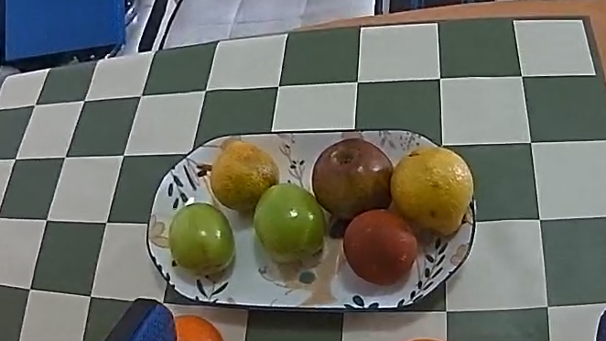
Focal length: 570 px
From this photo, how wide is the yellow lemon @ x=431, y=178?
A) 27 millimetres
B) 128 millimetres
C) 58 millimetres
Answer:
C)
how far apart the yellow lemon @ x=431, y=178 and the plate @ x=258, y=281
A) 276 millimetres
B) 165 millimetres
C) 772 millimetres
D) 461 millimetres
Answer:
B)
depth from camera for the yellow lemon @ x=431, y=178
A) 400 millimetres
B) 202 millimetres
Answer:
A)
